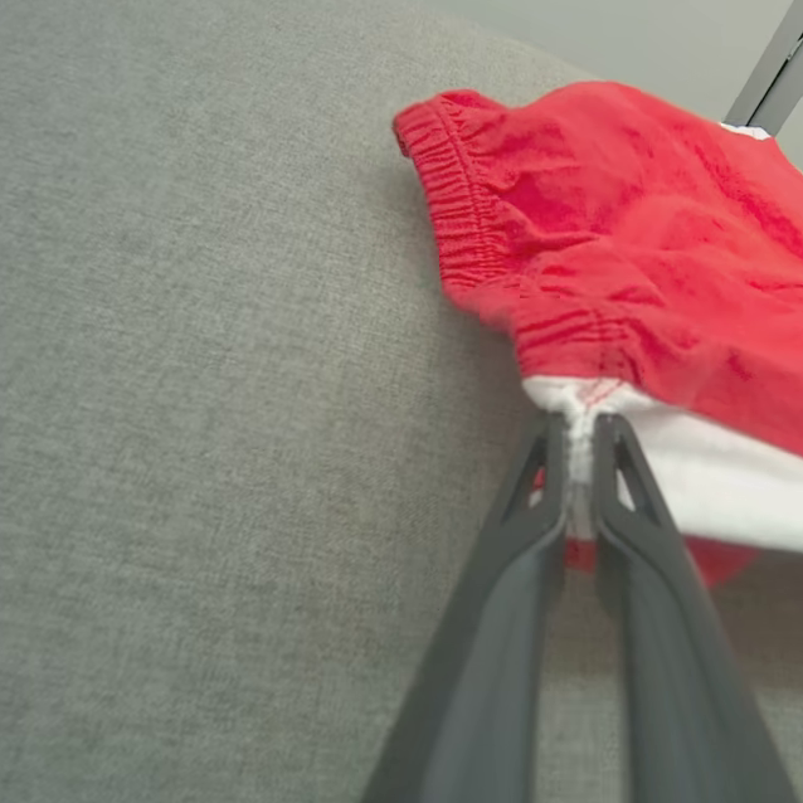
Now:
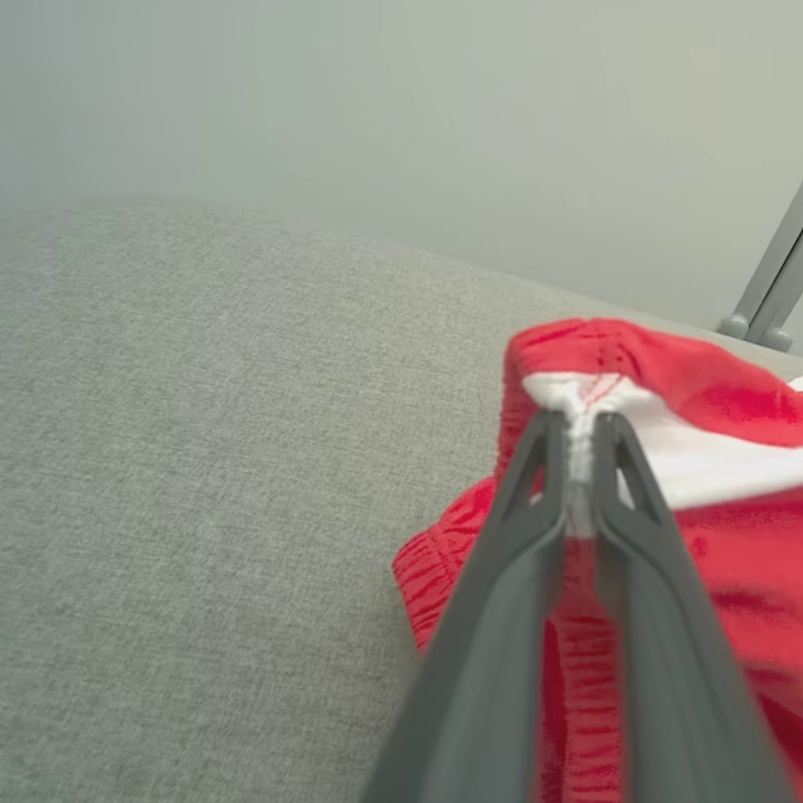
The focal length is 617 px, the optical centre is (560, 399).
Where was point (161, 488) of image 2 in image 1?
[151, 80]
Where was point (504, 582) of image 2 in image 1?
on the gripper
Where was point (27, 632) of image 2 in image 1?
[34, 145]
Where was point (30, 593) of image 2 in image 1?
[35, 123]
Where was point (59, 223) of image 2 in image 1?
out of view
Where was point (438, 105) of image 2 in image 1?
out of view
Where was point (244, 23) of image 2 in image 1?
out of view
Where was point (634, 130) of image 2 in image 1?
out of view
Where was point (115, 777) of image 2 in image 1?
[118, 243]
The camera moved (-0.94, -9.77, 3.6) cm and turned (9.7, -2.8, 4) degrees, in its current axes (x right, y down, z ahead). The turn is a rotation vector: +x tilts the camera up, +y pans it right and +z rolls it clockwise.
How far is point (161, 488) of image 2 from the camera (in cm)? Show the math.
In image 1: (151, 80)
Lens distortion: too large to triangulate
Estimated depth ~ 20.6 cm
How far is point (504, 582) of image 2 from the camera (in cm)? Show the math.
In image 1: it moves with the camera, so can't triangulate
Estimated depth ~ 7.0 cm
